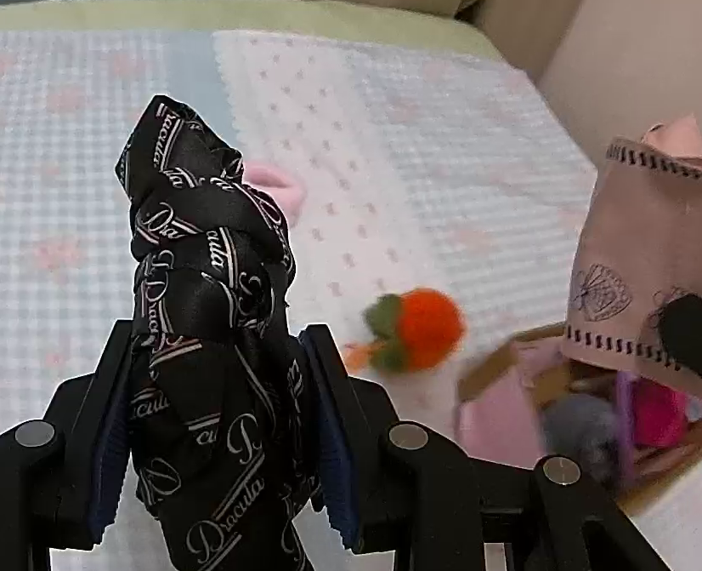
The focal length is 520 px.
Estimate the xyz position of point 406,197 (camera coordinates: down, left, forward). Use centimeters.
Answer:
(-9.6, -6.4, 57.9)

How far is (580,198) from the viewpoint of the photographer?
68.3 centimetres

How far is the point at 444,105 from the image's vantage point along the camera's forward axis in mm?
706

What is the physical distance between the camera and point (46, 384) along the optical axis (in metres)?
0.35

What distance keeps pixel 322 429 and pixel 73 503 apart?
0.04 m

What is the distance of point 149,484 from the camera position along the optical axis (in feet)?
0.28

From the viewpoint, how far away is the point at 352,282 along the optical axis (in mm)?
496

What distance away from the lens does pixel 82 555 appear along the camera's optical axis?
0.972 feet

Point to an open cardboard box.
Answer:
(546, 391)

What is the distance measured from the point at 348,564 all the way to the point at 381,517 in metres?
0.34

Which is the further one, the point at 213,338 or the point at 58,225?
the point at 58,225

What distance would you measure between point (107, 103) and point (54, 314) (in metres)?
0.28

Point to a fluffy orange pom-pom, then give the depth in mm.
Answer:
(427, 326), 454 mm

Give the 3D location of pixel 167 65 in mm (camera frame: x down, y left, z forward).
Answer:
(-278, 225, 588)

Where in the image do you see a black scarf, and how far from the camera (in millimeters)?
[213,330], 93 millimeters

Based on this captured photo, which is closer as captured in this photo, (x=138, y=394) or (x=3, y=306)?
(x=138, y=394)

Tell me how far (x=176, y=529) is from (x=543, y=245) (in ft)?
1.94

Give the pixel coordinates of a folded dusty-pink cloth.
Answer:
[689,264]

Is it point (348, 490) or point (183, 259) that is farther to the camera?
point (183, 259)

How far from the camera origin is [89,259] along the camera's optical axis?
418 mm

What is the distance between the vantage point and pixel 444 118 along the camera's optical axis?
689mm

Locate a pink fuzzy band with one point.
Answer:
[280,187]
